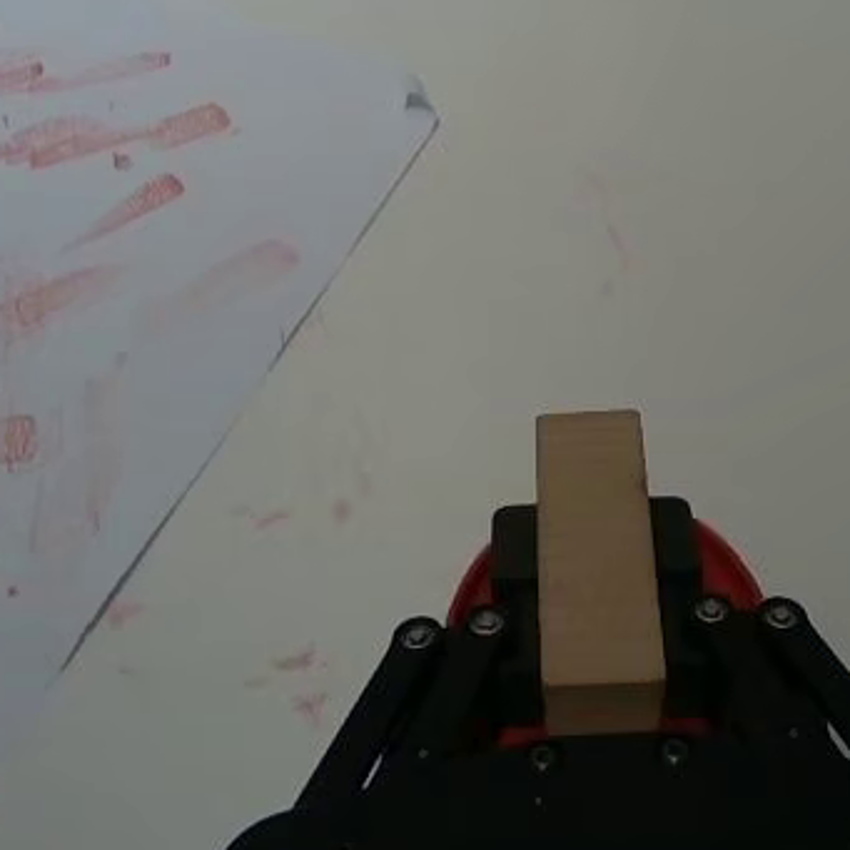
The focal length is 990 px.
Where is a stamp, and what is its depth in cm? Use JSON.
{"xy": [594, 542], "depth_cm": 15.3}
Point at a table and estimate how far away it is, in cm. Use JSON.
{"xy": [307, 666], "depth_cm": 19.7}
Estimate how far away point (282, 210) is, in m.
0.271
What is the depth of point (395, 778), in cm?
11.0
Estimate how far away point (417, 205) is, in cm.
27.0
